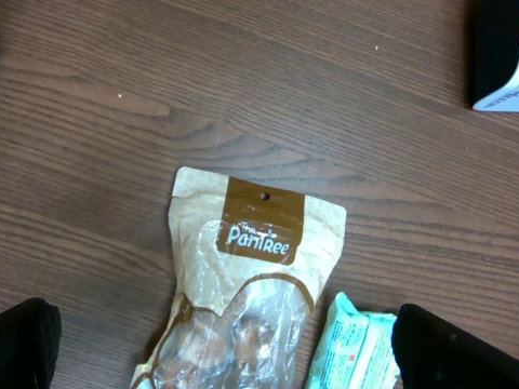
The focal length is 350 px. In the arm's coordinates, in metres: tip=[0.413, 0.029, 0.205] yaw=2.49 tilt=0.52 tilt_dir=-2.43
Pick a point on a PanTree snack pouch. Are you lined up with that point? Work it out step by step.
PanTree snack pouch: pixel (258, 233)
Going straight down, the gripper lands at: (193, 249)
Error right in the image: about 0.052 m
Error up in the image: about 0.012 m
Image right, in the arm's axes = (cos(yaw), sin(yaw)) = (cos(2.49), sin(2.49)) = (-0.795, 0.606)
Image up, in the arm's axes = (-sin(yaw), cos(yaw)) = (-0.606, -0.795)
Move = error right * image right + error up * image up = 0.052 * (-0.795, 0.606) + 0.012 * (-0.606, -0.795) = (-0.049, 0.022) m
New position = tip + move = (0.413, 0.029) + (-0.049, 0.022) = (0.364, 0.051) m
Distance to move = sqrt((-0.049)^2 + 0.022^2) = 0.054 m
Lined up (within 0.02 m)? 0.054 >= 0.02, so no
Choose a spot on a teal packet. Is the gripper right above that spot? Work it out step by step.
Teal packet: pixel (355, 365)
Going straight down, the gripper lands at: (193, 249)
Error right in the image: about 0.135 m
Error up in the image: about -0.097 m
Image right, in the arm's axes = (cos(yaw), sin(yaw)) = (cos(2.49), sin(2.49)) = (-0.795, 0.606)
Image up, in the arm's axes = (-sin(yaw), cos(yaw)) = (-0.606, -0.795)
Move = error right * image right + error up * image up = 0.135 * (-0.795, 0.606) + (-0.097) * (-0.606, -0.795) = (-0.049, 0.159) m
New position = tip + move = (0.413, 0.029) + (-0.049, 0.159) = (0.364, 0.188) m
Distance to move = sqrt((-0.049)^2 + 0.159^2) = 0.166 m
Lined up (within 0.02 m)? 0.166 >= 0.02, so no
